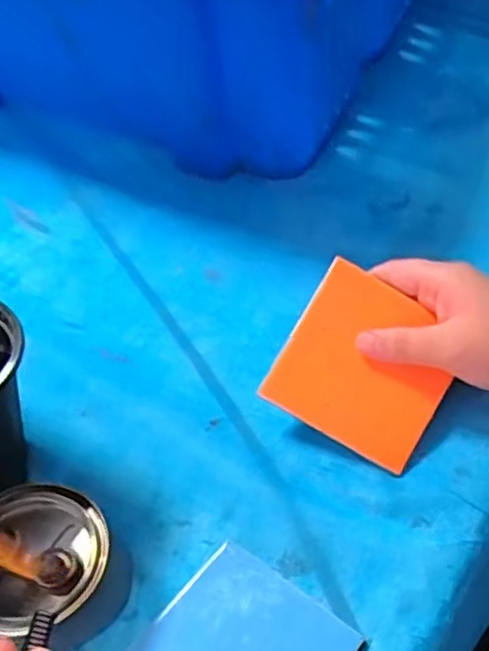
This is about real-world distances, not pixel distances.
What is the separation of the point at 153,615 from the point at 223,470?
9.6 centimetres

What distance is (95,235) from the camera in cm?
55.9

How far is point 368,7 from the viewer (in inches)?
23.19

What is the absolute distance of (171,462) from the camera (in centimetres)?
41.5

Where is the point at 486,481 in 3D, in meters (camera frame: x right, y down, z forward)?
(0.147, 0.094, 0.375)

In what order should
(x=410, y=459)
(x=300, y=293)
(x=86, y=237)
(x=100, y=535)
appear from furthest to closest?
1. (x=86, y=237)
2. (x=300, y=293)
3. (x=410, y=459)
4. (x=100, y=535)

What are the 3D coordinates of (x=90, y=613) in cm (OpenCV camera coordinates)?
(-8.8, 16.3, 36.1)

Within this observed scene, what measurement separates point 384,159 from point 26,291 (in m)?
0.30

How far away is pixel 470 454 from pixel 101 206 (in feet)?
1.17

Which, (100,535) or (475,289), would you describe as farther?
(475,289)

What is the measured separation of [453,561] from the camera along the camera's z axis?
0.34 m

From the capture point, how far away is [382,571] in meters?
0.35

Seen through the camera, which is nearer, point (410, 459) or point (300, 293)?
point (410, 459)

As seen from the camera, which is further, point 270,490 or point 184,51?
point 184,51

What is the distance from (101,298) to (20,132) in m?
0.23

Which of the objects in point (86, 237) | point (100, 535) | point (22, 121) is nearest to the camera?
point (100, 535)

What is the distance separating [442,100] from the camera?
2.026ft

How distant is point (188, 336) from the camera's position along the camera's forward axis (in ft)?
1.59

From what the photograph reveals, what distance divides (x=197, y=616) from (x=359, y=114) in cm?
44.4

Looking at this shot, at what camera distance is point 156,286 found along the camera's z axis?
0.52 metres

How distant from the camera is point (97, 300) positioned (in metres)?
0.52

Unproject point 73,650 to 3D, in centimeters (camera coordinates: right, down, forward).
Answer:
(-9.5, 17.8, 34.7)
